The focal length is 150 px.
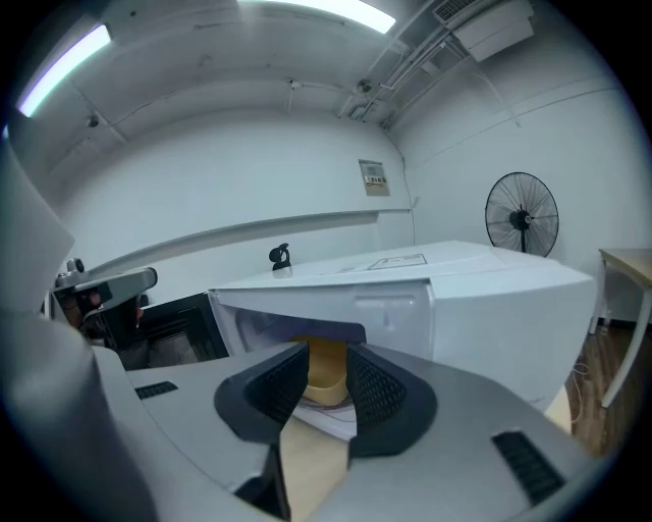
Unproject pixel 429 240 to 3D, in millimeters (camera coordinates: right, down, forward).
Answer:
(1619, -346, 2107)

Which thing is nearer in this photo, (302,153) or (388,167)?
(302,153)

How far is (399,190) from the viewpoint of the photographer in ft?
7.084

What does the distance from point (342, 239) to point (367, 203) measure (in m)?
0.594

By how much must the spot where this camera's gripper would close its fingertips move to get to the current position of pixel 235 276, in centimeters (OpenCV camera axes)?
(-96.4, 10.5, 139.8)

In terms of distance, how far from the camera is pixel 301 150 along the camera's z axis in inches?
62.21

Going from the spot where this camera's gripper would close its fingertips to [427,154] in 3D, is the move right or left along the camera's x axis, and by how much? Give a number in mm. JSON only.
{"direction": "right", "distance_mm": 1488}

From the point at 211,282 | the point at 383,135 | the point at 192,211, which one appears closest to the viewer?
the point at 192,211

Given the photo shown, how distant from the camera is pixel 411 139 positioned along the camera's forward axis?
1.827 m

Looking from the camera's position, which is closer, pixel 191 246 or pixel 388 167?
pixel 191 246

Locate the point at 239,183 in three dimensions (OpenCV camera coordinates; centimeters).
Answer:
(-89.4, -82.5, 136.2)

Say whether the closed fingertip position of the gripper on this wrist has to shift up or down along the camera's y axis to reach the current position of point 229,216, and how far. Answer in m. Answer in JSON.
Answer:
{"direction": "up", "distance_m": 0.510}

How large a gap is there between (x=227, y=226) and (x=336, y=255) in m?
1.285

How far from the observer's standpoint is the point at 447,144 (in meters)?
1.386

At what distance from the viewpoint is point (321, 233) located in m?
1.848

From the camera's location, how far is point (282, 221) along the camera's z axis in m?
1.670

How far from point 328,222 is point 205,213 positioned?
1.386m

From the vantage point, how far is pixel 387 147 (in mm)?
2073

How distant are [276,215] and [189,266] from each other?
109.1cm

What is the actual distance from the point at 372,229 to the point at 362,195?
0.514 metres

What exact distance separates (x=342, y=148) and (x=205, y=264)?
221.4cm

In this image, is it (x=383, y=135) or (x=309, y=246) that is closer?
(x=309, y=246)

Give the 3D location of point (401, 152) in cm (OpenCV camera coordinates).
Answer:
(127.0, -183.6, 207.1)

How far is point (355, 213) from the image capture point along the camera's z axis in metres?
2.010

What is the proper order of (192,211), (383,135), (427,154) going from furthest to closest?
(383,135), (427,154), (192,211)

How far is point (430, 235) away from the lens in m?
2.069

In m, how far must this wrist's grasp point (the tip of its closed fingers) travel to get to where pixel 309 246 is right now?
1.718
